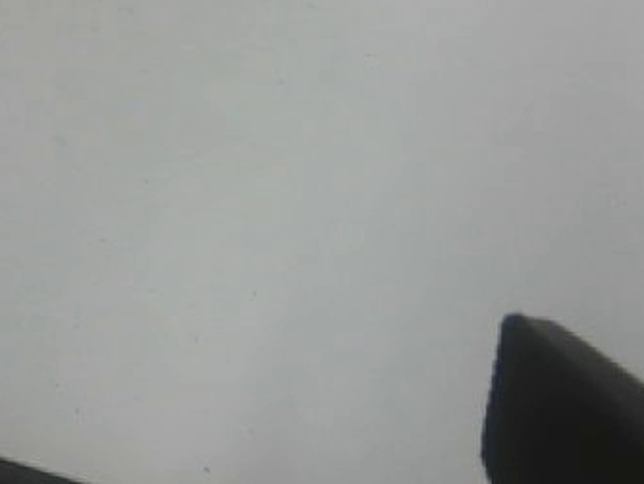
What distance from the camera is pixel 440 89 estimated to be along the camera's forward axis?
1.347 feet

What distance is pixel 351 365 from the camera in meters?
0.38

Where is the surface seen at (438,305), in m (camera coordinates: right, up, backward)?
(0.045, -0.024, -0.389)

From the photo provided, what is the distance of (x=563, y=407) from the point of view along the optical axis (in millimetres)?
106

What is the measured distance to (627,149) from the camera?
0.42 metres

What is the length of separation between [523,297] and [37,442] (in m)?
0.19

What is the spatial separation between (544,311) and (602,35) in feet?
0.42

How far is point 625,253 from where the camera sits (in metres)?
0.41

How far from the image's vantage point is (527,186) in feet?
1.34

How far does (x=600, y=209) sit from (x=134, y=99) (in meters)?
0.20

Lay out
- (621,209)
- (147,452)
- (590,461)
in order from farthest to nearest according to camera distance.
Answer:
(621,209) > (147,452) > (590,461)

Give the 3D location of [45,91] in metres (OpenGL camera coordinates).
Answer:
(-0.110, 0.060, -0.373)

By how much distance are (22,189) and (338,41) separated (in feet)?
0.48

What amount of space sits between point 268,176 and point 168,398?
0.10 metres

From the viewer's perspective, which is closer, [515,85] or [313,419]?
[313,419]

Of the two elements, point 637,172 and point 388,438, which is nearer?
point 388,438

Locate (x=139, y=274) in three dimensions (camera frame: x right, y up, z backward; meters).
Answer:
(-0.069, -0.013, -0.366)

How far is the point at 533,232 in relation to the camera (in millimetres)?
405

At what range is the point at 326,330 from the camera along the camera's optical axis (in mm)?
377

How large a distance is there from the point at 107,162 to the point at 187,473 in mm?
120

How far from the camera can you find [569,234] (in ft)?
1.34

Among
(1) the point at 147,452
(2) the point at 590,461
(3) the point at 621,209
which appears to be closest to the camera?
(2) the point at 590,461

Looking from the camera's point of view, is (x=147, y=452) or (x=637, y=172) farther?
(x=637, y=172)
